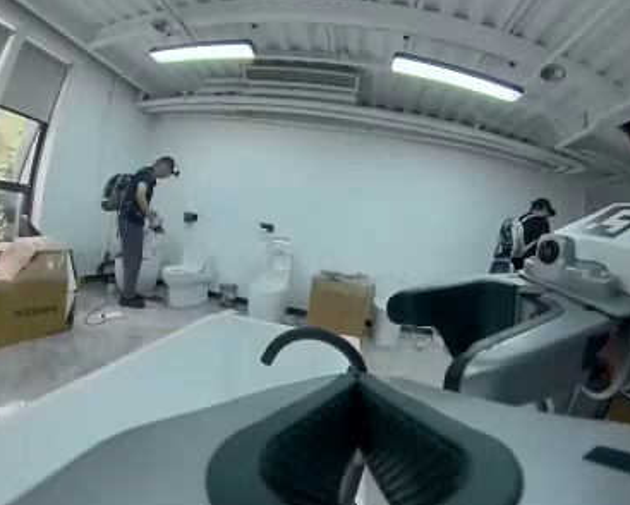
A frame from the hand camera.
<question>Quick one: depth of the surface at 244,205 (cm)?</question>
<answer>It's roughly 377.1 cm from the lens.</answer>
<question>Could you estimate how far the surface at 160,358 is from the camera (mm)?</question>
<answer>Somewhere near 964 mm.</answer>
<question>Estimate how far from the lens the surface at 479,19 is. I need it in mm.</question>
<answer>I'd say 1465 mm.</answer>
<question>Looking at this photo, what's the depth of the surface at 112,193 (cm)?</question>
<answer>276.0 cm or so.</answer>
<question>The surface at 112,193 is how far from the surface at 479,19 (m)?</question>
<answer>About 4.242 m, straight-line.</answer>
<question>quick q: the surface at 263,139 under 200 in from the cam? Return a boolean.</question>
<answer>true</answer>
